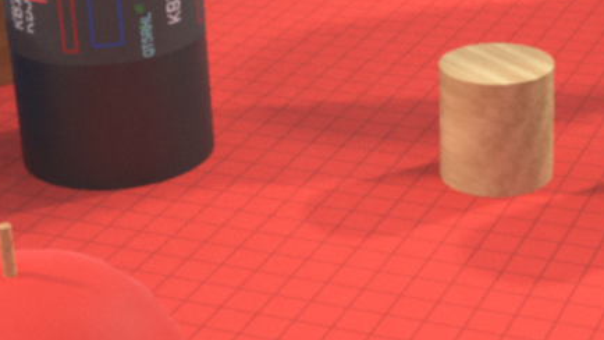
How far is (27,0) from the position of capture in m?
0.459

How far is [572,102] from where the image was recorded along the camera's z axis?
522 mm

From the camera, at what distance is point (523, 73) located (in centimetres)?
45.2

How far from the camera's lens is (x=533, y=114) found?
1.483 feet

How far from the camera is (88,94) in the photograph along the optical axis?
465 mm
